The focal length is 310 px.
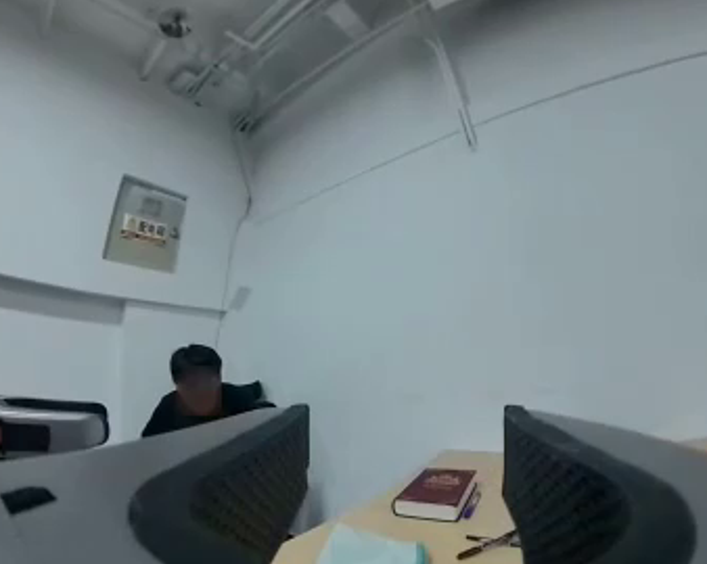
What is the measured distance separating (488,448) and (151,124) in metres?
2.584

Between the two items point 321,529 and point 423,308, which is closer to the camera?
point 321,529

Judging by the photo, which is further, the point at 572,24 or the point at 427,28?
the point at 427,28

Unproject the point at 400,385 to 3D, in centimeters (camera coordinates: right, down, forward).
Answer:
(19.1, 44.1, 130.5)

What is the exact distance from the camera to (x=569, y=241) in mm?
938

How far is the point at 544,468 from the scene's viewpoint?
65 mm

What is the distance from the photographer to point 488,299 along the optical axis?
1113 millimetres

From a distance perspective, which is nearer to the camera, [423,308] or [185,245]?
[423,308]

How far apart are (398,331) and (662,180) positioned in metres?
1.178

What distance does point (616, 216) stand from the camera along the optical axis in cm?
83.7

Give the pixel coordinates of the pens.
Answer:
(484, 546)

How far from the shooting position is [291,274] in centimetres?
186.2

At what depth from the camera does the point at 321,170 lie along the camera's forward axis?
73.13 inches

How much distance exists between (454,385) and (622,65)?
1.483 m

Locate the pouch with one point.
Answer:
[367,560]

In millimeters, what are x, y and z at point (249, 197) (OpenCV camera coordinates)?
(-795, -629, 2331)

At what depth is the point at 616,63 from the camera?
83.9cm

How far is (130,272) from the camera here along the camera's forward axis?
66.52 inches

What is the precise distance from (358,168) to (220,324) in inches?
53.08
